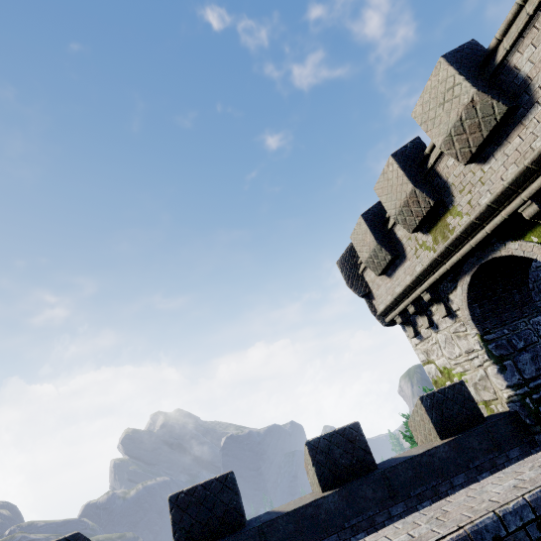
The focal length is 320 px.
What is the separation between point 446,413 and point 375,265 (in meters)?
4.74

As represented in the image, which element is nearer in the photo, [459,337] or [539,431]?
[539,431]

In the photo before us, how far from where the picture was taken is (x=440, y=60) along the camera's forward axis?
6.12 m

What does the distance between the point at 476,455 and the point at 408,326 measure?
4.50 m

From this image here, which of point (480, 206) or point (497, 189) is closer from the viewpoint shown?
point (497, 189)

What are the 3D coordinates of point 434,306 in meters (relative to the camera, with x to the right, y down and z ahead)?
(5.02, 1.06, 9.72)

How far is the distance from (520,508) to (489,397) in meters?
6.32

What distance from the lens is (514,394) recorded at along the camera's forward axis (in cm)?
764

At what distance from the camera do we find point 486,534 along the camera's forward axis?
3.18 m

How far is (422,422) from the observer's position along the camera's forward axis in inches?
315

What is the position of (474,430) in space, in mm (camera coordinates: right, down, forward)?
(4624, 3588, 7362)

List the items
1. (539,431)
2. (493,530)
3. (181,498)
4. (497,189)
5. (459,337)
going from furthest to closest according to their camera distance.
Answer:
(459,337) > (539,431) > (181,498) > (497,189) > (493,530)

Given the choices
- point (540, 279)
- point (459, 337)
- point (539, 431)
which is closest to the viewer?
point (539, 431)

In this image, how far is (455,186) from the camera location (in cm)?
722

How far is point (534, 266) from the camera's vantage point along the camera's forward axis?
37.4 feet

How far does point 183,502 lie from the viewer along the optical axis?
6619 millimetres

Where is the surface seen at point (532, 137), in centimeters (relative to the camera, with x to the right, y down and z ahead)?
(459, -235, 539)

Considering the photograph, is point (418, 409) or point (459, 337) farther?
point (459, 337)

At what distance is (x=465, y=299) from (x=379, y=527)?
18.2 feet

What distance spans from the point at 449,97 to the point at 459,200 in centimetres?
227

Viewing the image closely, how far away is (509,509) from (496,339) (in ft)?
19.8

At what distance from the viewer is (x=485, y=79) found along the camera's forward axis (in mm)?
5747

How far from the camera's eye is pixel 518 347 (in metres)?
8.16
